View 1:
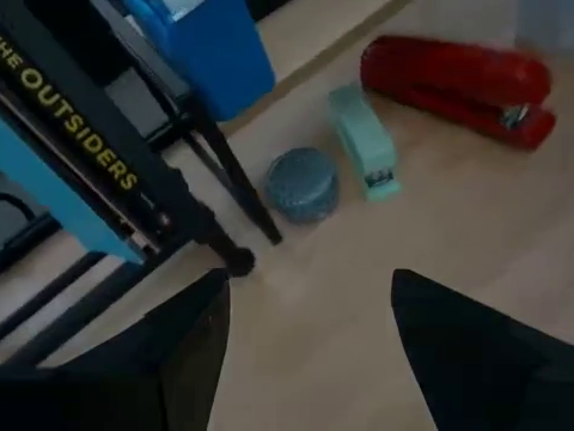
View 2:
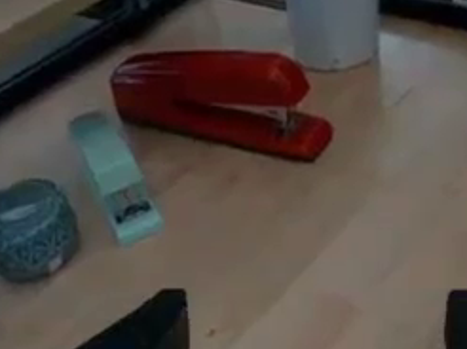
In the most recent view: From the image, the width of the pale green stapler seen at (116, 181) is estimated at 0.030 metres.
